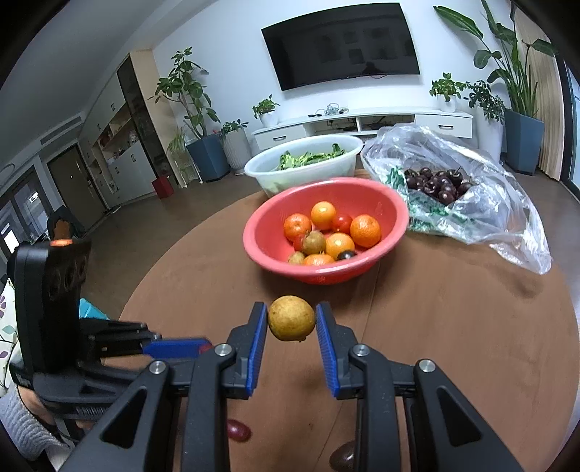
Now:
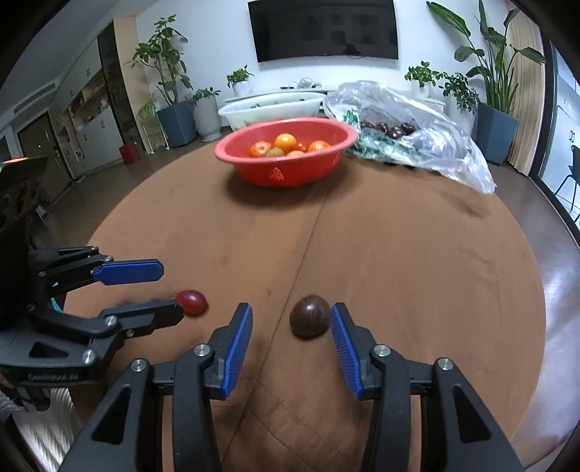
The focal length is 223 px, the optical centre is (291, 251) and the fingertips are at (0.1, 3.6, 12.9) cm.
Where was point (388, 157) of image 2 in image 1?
[441, 232]
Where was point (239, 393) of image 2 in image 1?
out of view
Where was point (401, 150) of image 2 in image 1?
[455, 223]
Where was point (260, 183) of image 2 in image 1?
[299, 280]
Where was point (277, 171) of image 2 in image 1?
[320, 277]
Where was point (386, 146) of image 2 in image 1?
[439, 219]
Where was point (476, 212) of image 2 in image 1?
[529, 290]
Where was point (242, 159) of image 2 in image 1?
[277, 263]
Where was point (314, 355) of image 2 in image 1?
out of view
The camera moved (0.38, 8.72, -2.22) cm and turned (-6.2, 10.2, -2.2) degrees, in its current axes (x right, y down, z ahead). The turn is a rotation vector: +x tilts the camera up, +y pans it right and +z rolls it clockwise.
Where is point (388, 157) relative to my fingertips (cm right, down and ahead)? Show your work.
Same point in image 1: (441, 232)
Lens distortion: too large to triangulate
Depth ≈ 26.9 cm
Right of the camera ≈ 13.5 cm
Down from the camera ≈ -13.0 cm
From the fingertips = (right, down, depth) − fingertips = (13.5, -13.0, 26.9) − (0.1, 3.6, 12.9) = (13.4, -16.6, 14.0) cm
Would the fingertips close on that exact spot? no
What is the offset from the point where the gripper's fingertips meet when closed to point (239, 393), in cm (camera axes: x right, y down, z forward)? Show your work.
Same point in image 1: out of view, so can't triangulate
Depth ≈ 11.7 cm
Right of the camera ≈ -3.2 cm
Down from the camera ≈ 8.9 cm
From the fingertips = (right, down, depth) − fingertips = (-3.2, 8.9, 11.7) − (0.1, 3.6, 12.9) = (-3.3, 5.3, -1.2) cm
Would the fingertips close on that exact spot? no
